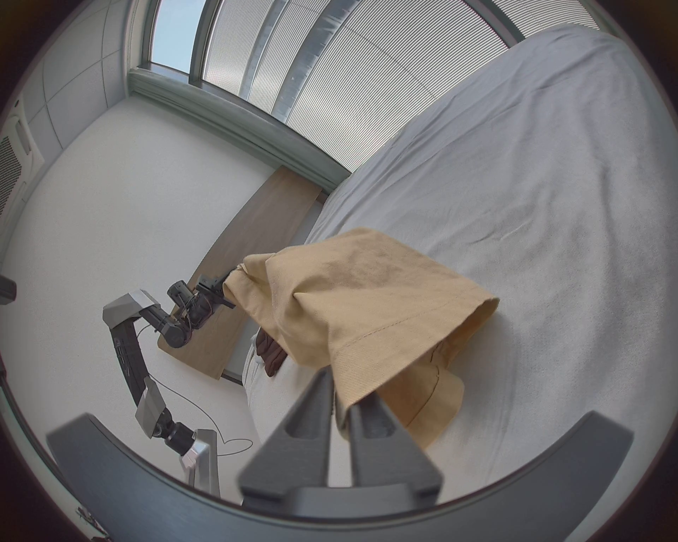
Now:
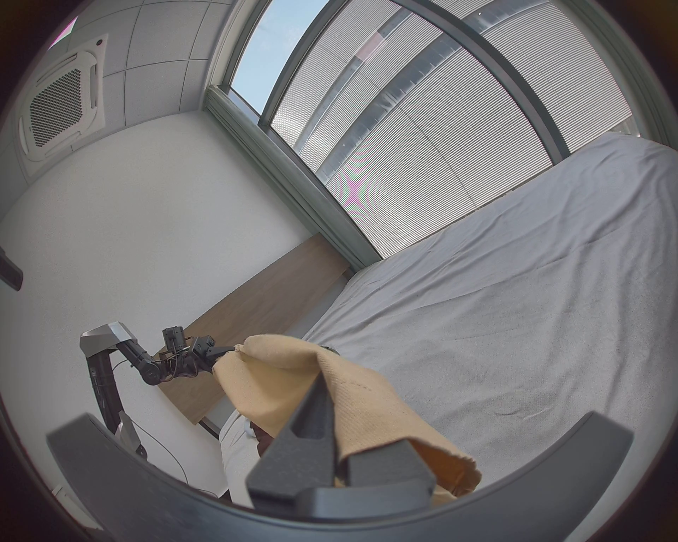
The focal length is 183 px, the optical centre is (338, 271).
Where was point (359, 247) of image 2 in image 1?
[327, 169]
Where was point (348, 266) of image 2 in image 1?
[320, 190]
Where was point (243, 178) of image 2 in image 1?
[190, 138]
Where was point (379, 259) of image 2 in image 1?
[349, 174]
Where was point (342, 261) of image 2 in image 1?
[313, 186]
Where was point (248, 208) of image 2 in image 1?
[203, 164]
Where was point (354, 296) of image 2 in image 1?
[329, 212]
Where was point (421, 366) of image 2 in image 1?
[388, 234]
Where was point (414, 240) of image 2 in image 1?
[380, 146]
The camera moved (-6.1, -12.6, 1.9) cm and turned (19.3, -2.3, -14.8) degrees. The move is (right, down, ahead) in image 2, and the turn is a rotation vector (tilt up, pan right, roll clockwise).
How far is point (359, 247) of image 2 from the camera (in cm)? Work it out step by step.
Same point in image 1: (327, 169)
Lens distortion: too large to triangulate
Depth by eye ≈ 140.9 cm
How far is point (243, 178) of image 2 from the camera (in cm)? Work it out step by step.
Same point in image 1: (190, 138)
Lens distortion: too large to triangulate
Depth by eye ≈ 137.2 cm
